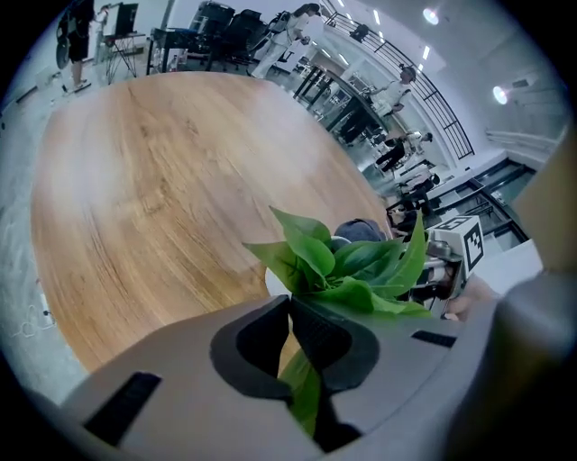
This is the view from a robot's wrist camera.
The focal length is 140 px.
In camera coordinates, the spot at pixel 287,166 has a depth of 31.3 centimetres.
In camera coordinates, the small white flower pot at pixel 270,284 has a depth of 19.0 centimetres.
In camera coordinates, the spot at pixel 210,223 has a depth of 17.6 centimetres.
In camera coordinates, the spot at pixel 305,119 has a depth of 52.1 centimetres.
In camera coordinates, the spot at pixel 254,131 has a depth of 29.9 centimetres.
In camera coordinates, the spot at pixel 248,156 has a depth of 25.7 centimetres.
